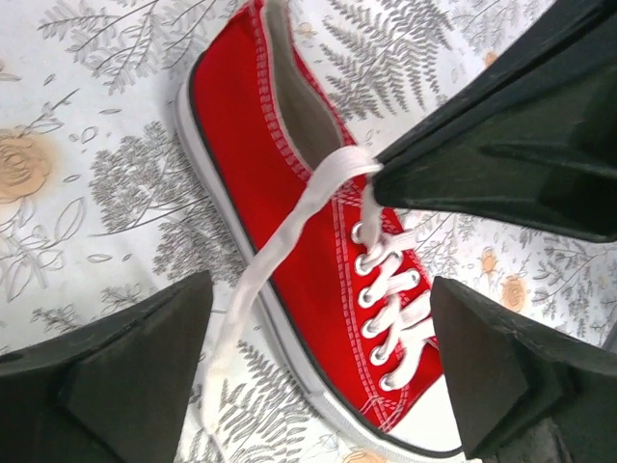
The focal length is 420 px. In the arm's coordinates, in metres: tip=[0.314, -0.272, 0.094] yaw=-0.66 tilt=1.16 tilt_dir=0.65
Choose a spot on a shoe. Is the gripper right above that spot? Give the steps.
Shoe: pixel (283, 168)
Where the gripper would land: (244, 299)
Gap right in the image ≈ -0.007 m (as if seen from straight overhead; perspective puts the point's pixel right of the landing spot)
Gap up in the image ≈ 0.050 m
Image right, in the arm's axes = (cos(yaw), sin(yaw)) = (cos(-0.66), sin(-0.66)) = (0.790, -0.613)
Image up, in the arm's axes = (-sin(yaw), cos(yaw)) = (0.613, 0.790)
Move = gap right × image right + gap up × image up = -0.007 × (0.790, -0.613) + 0.050 × (0.613, 0.790) = (0.025, 0.044) m
New position = tip + move = (0.314, -0.272) + (0.025, 0.044) = (0.339, -0.228) m
Length of the move = √(0.025² + 0.044²) = 0.051 m
Lined up (within 0.02 m)? 0.051 ≥ 0.02, so no
